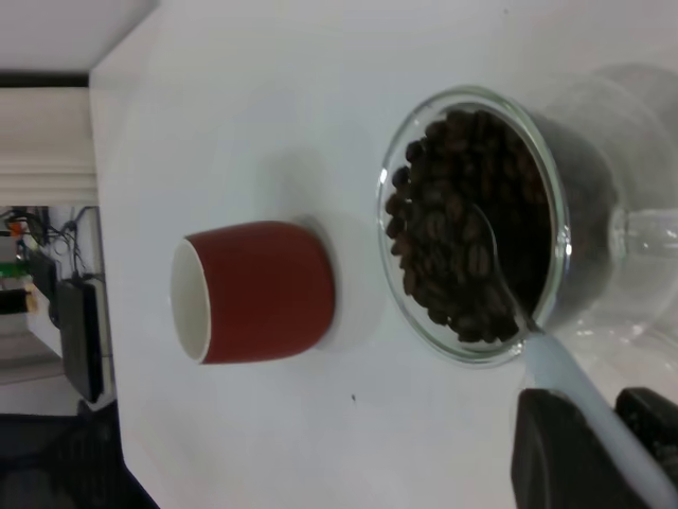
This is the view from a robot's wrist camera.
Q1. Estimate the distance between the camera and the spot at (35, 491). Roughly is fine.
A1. 231 centimeters

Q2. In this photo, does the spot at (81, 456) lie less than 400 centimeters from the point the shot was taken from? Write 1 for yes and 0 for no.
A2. 1

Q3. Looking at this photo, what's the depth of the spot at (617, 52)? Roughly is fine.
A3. 24 centimeters

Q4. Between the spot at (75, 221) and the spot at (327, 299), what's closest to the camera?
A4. the spot at (327, 299)

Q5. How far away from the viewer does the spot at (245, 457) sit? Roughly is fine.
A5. 59 centimeters

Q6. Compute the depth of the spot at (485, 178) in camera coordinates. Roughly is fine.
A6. 21 centimeters

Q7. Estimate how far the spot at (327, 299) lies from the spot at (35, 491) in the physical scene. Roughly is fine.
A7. 231 centimeters

